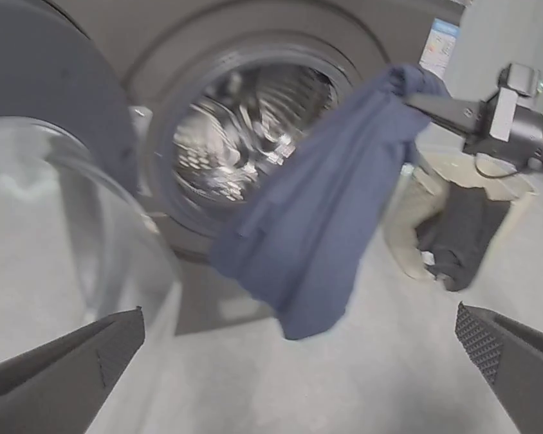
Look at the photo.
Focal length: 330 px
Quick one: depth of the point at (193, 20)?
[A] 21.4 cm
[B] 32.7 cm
B
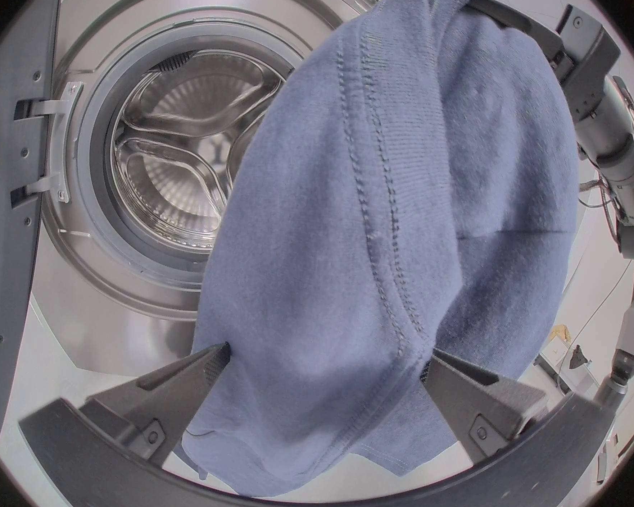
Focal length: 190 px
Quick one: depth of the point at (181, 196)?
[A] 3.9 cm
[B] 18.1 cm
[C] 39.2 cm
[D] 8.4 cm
C
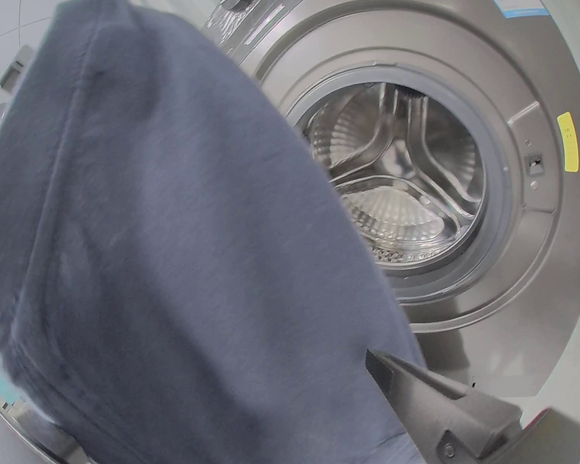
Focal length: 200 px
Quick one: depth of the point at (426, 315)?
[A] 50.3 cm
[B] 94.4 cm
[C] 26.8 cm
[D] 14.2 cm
C
